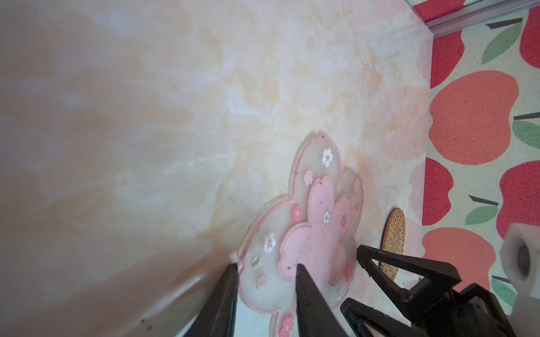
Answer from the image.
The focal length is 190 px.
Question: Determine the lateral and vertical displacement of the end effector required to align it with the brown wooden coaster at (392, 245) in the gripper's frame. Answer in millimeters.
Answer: 189 millimetres right, 137 millimetres down

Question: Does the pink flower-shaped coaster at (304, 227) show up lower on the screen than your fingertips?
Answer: no

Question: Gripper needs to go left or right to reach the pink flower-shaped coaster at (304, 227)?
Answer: right

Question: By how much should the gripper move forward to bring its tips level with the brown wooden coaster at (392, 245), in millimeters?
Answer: ~137 millimetres

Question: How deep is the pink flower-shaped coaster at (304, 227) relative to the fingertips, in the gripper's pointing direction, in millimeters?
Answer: ~40 millimetres

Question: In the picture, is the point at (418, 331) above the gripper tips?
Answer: no

